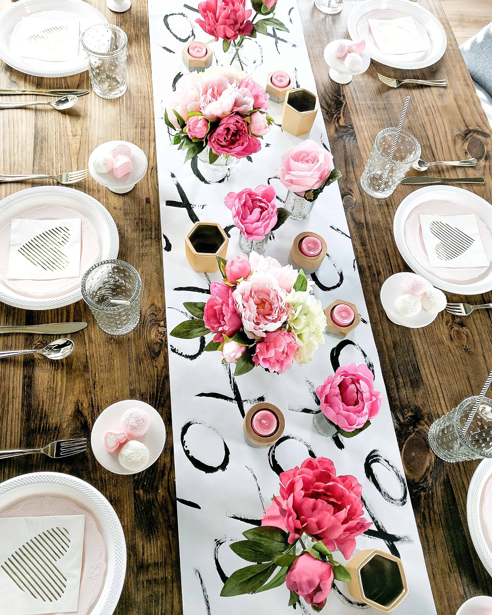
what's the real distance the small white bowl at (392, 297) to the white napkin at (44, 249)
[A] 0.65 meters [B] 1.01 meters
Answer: [A]
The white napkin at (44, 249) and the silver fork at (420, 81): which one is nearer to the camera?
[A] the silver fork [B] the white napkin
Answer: [B]
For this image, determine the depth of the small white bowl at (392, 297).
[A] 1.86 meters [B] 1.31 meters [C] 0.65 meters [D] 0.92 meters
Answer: [B]
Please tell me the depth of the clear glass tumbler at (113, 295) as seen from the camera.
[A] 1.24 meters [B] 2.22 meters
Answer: [A]
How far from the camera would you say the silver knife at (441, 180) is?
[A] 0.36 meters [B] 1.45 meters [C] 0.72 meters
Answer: [B]
